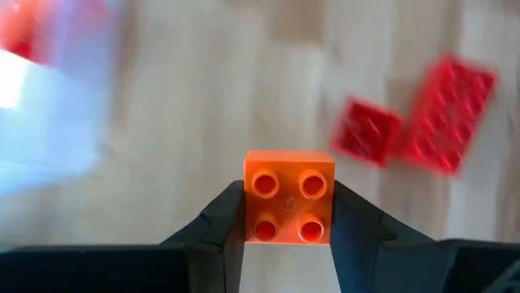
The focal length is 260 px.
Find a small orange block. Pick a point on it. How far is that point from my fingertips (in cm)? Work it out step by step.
Where the fingertips would meet: at (286, 195), depth ≈ 11.0 cm
Small orange block: at (289, 208), depth ≈ 9.2 cm
Forward = object depth - fingertip depth = 9.2 - 11.0 = -1.8 cm
Right of the fingertips ≈ 0.0 cm
Down from the fingertips ≈ 0.2 cm
Total distance = √(forward² + right² + down²) = √((-1.8)² + 0.0² + 0.2²) = 1.8 cm
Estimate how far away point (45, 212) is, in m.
0.19
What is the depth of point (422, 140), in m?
0.15
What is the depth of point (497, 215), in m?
0.16
